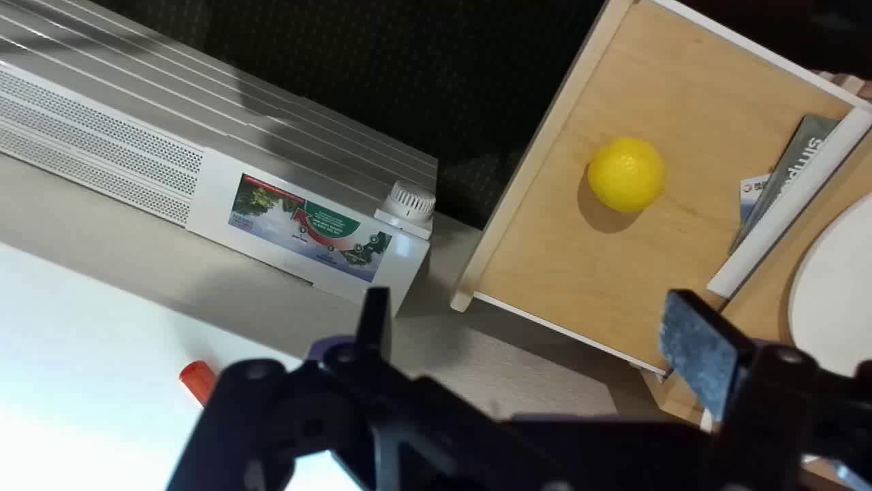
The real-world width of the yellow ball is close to 67 mm.
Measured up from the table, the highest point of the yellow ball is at 15 mm.
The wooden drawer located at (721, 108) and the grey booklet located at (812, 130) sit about 92 mm from each other.
